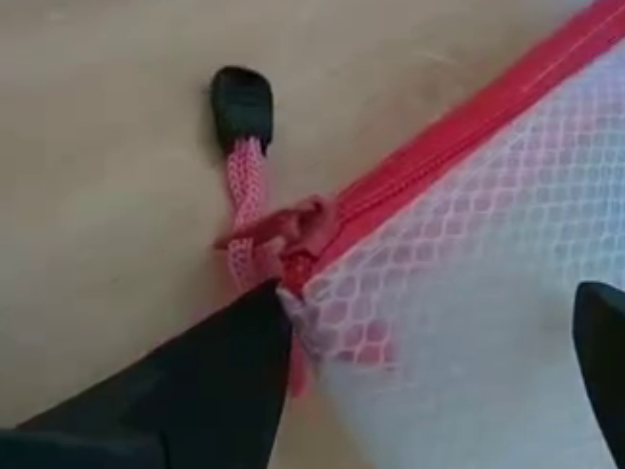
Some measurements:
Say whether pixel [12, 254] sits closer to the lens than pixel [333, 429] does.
Yes
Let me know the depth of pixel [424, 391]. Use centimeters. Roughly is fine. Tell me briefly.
Depth: 13 cm.
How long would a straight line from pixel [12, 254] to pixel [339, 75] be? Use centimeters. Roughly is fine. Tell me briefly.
About 8 cm, straight-line.
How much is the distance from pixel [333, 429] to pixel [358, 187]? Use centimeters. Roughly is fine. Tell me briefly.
Somewhere around 5 cm.
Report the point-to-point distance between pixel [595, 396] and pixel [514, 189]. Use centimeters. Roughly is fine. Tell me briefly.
roughly 8 cm
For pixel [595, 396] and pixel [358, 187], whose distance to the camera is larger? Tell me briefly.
Pixel [358, 187] is the farther one.
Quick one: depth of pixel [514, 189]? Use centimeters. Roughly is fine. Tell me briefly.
15 cm or so.
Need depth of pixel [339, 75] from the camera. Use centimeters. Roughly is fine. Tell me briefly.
It's 15 cm away.
